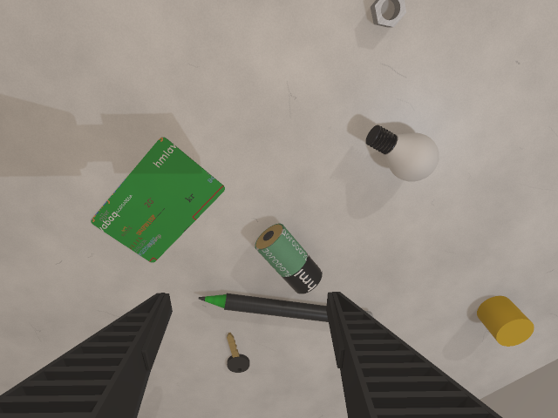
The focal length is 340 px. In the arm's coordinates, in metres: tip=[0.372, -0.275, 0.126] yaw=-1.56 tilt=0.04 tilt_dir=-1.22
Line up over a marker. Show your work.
Marker: pixel (269, 306)
Going straight down, the gripper lands at: (252, 193)
Offset right in the image ~ 0.012 m
Offset up in the image ~ -0.094 m
Image right, in the arm's axes = (cos(yaw), sin(yaw)) = (cos(-1.56), sin(-1.56)) = (0.011, -1.000)
Image up, in the arm's axes = (-sin(yaw), cos(yaw)) = (1.000, 0.011)
Move = offset right * image right + offset up * image up = 0.012 * (0.011, -1.000) + (-0.094) * (1.000, 0.011) = (-0.094, -0.013) m
New position = tip + move = (0.372, -0.275) + (-0.094, -0.013) = (0.278, -0.288) m
Length of the move = sqrt((-0.094)**2 + (-0.013)**2) = 0.095 m
Already lined up (within 0.02 m)? 0.095 >= 0.02, so no
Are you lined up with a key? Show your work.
Key: pixel (236, 358)
Going straight down, the gripper lands at: (252, 193)
Offset right in the image ~ -0.018 m
Offset up in the image ~ -0.161 m
Image right, in the arm's axes = (cos(yaw), sin(yaw)) = (cos(-1.56), sin(-1.56)) = (0.011, -1.000)
Image up, in the arm's axes = (-sin(yaw), cos(yaw)) = (1.000, 0.011)
Move = offset right * image right + offset up * image up = -0.018 * (0.011, -1.000) + (-0.161) * (1.000, 0.011) = (-0.161, 0.016) m
New position = tip + move = (0.372, -0.275) + (-0.161, 0.016) = (0.211, -0.259) m
Length of the move = sqrt((-0.161)**2 + 0.016**2) = 0.162 m
Lined up (within 0.02 m)? 0.162 >= 0.02, so no
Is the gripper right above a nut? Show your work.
Nut: pixel (394, 18)
Going straight down, the gripper lands at: (252, 193)
Offset right in the image ~ 0.082 m
Offset up in the image ~ 0.108 m
Image right, in the arm's axes = (cos(yaw), sin(yaw)) = (cos(-1.56), sin(-1.56)) = (0.011, -1.000)
Image up, in the arm's axes = (-sin(yaw), cos(yaw)) = (1.000, 0.011)
Move = offset right * image right + offset up * image up = 0.082 * (0.011, -1.000) + 0.108 * (1.000, 0.011) = (0.109, -0.081) m
New position = tip + move = (0.372, -0.275) + (0.109, -0.081) = (0.481, -0.356) m
Length of the move = sqrt(0.109**2 + (-0.081)**2) = 0.136 m
Lined up (within 0.02 m)? 0.136 >= 0.02, so no
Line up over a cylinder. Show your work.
Cylinder: pixel (505, 320)
Going straight down, the gripper lands at: (252, 193)
Offset right in the image ~ 0.202 m
Offset up in the image ~ -0.105 m
Image right, in the arm's axes = (cos(yaw), sin(yaw)) = (cos(-1.56), sin(-1.56)) = (0.011, -1.000)
Image up, in the arm's axes = (-sin(yaw), cos(yaw)) = (1.000, 0.011)
Move = offset right * image right + offset up * image up = 0.202 * (0.011, -1.000) + (-0.105) * (1.000, 0.011) = (-0.103, -0.203) m
New position = tip + move = (0.372, -0.275) + (-0.103, -0.203) = (0.269, -0.478) m
Length of the move = sqrt((-0.103)**2 + (-0.203)**2) = 0.228 m
Already lined up (within 0.02 m)? 0.228 >= 0.02, so no
